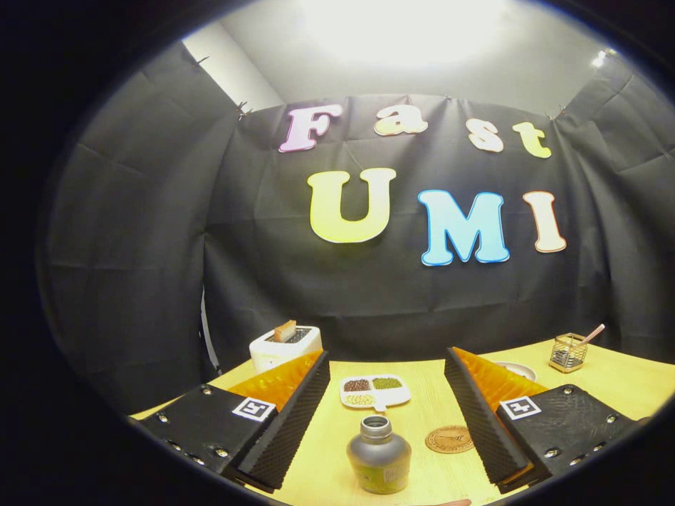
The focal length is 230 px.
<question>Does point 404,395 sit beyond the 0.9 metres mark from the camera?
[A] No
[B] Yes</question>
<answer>A</answer>
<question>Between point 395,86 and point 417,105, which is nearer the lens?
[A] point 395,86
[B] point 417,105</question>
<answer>B</answer>
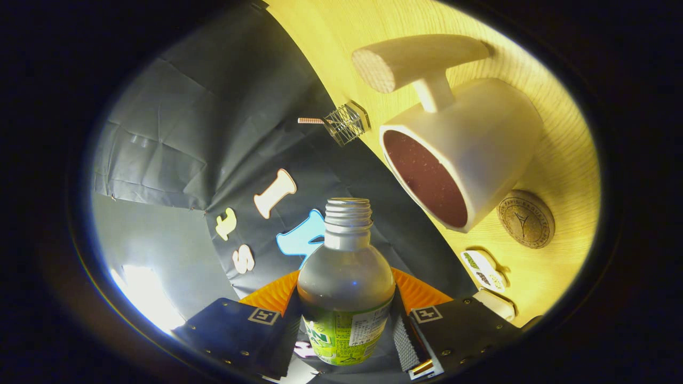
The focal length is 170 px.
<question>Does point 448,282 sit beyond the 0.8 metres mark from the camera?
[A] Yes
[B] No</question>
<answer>B</answer>
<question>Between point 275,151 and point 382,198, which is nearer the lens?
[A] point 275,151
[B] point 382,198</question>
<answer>B</answer>
